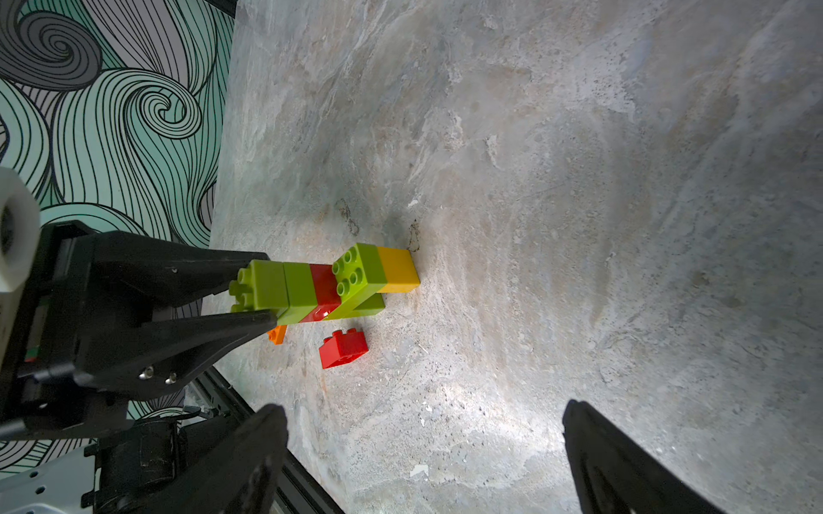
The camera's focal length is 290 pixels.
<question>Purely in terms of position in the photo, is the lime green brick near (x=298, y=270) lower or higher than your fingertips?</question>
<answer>higher</answer>
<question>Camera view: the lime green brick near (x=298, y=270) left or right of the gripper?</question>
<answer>left</answer>
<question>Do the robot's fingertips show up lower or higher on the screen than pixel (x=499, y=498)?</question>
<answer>higher</answer>
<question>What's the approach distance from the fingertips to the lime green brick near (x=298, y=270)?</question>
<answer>12.2 cm</answer>
